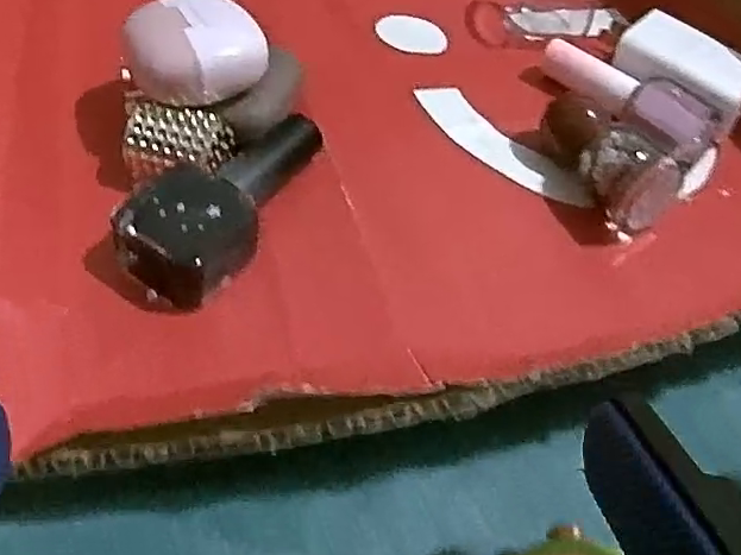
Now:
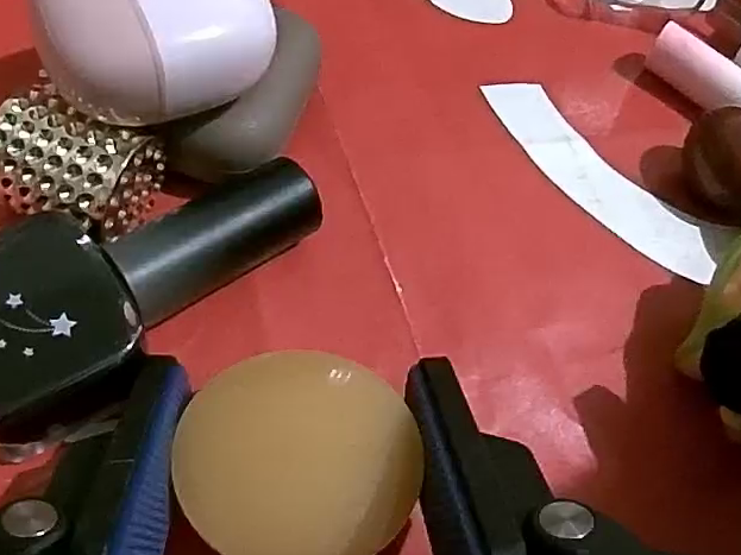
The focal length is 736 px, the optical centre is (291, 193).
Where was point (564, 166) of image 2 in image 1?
[468, 135]
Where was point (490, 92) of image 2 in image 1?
[420, 93]
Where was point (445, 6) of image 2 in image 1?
[394, 44]
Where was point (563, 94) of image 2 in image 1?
[475, 94]
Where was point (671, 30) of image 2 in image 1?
[555, 44]
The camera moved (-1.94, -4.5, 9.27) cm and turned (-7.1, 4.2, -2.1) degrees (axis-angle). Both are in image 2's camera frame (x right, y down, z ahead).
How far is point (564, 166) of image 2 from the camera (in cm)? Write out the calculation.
Match in image 1: (468, 135)
Lens distortion: too large to triangulate
Depth by eye ≈ 17.1 cm
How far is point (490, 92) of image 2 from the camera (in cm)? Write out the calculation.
Match in image 1: (420, 93)
Lens distortion: small
Corrected for the turn = (420, 93) rotated by (7.1, -4.2, 2.1) degrees = (373, 3)
Shift in x = 373 − 490 = -117 px
Pixels from centre = 373 − 291 = 82 px
Depth = (focal length × move right − pixels from centre × move ahead) / shift = (736 × (-1.94) − 82 × 9.27) / (-117) = (-1427.84 − 760.14) / (-117) = -2187.98 / (-117) = 18.7 cm
